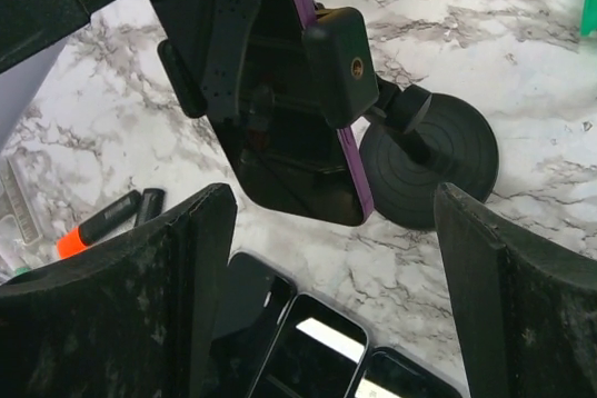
[request] Operator question: is the dark phone located at <258, 295> to the gripper's left in this view?
[reply] Yes
[request] Along the approach direction, how far is the dark phone located at <258, 295> past the fingertips? Measure in cm. Use a full sentence.
[reply] Looking down the gripper's axis, the fingertips are behind the dark phone located at <258, 295> by 5.3 centimeters.
